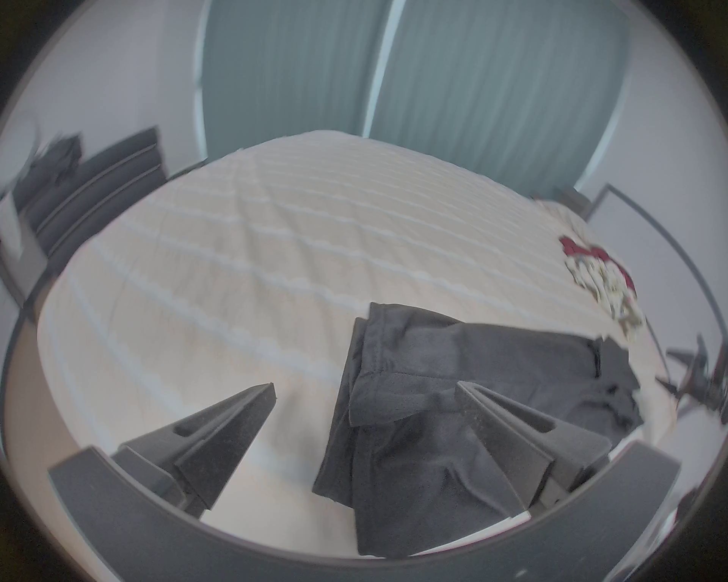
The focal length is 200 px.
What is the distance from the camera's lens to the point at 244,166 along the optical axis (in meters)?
0.416

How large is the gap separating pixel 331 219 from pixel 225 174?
1.118 feet

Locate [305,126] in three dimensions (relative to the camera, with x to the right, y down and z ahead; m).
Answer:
(-0.434, -1.249, 1.188)

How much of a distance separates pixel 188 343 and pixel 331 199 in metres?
0.320

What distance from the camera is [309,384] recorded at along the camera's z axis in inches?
5.72

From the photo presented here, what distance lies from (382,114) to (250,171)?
47.32 inches

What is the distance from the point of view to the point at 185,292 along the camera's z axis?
6.70 inches

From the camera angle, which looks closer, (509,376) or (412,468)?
(412,468)

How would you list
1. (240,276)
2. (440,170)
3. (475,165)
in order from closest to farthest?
(240,276) → (440,170) → (475,165)

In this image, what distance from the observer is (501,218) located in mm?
509

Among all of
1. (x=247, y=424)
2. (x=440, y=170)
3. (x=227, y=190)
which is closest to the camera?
(x=247, y=424)

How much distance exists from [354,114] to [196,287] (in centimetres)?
153.8

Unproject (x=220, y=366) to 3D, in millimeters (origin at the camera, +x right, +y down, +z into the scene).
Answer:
(-119, 63, 137)

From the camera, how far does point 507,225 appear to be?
48.1 centimetres

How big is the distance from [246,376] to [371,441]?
108 millimetres

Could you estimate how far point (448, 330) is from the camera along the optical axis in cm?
18.7

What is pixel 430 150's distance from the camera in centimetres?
119.0

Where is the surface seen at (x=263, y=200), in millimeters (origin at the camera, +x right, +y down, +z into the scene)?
(-179, -163, 311)

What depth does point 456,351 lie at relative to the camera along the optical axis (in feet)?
0.549

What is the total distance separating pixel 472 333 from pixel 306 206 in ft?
1.022

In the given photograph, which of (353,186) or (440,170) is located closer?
(353,186)

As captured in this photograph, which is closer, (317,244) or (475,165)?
(317,244)

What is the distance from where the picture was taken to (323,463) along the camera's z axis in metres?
0.107
